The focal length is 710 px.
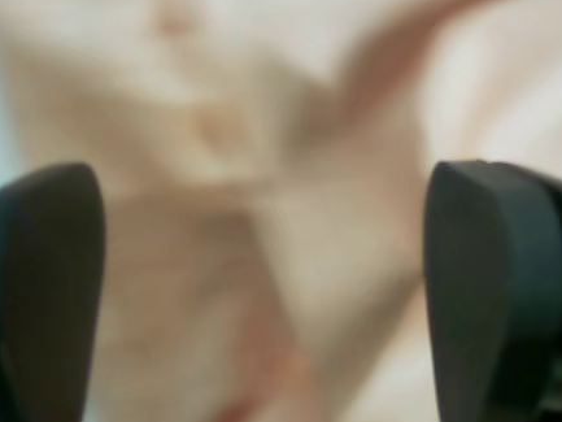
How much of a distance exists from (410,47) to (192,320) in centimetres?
8.0

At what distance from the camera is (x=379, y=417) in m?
0.169

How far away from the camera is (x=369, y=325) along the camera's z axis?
0.539 feet

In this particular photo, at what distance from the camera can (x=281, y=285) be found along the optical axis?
0.542ft

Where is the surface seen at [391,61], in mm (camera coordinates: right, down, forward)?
(23, -31, 152)

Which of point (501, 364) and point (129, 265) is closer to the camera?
point (501, 364)

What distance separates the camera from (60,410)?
0.096 metres

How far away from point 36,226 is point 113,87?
7.3cm

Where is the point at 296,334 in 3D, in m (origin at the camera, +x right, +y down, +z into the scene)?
(0.004, 0.030, 0.167)

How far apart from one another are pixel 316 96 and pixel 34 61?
2.52 inches

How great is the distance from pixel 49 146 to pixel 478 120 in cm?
9.7

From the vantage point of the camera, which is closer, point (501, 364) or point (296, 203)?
point (501, 364)

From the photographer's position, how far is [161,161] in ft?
0.535

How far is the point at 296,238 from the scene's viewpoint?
163 millimetres

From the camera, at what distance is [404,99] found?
6.07 inches

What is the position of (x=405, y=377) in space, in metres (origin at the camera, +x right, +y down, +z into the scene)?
(0.030, 0.040, 0.166)

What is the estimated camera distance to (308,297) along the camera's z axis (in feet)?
0.540

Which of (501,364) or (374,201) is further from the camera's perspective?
(374,201)

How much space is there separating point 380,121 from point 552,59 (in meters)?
0.037

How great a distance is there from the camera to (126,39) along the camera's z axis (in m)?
0.159
